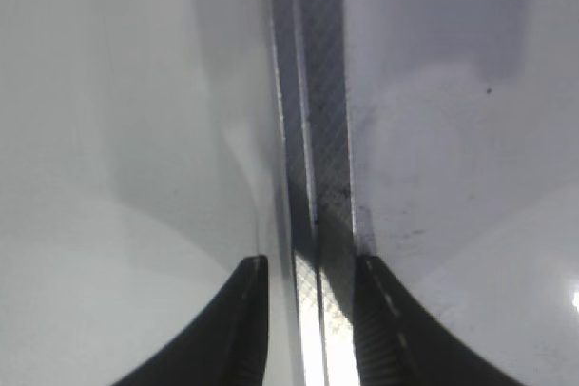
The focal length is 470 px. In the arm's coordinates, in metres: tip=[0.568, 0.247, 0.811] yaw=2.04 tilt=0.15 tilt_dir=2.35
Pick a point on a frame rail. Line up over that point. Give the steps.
Frame rail: at (318, 145)
Going straight down, the gripper lands at: (308, 279)
Gap right in the picture: about 0.002 m
Gap up in the picture: about 0.038 m
Picture right, in the arm's axes = (cos(yaw), sin(yaw)) = (cos(2.04), sin(2.04)) = (-0.452, 0.892)
Picture up, in the arm's axes = (-sin(yaw), cos(yaw)) = (-0.892, -0.452)
Move = gap right * picture right + gap up * picture up = 0.002 * (-0.452, 0.892) + 0.038 * (-0.892, -0.452) = (-0.035, -0.015) m
Goal = tip + move = (0.568, 0.247) + (-0.035, -0.015) = (0.533, 0.232) m
Distance to move = sqrt((-0.035)^2 + (-0.015)^2) = 0.038 m
Lined up to begin with (within 0.02 m)? 0.038 >= 0.02, so no
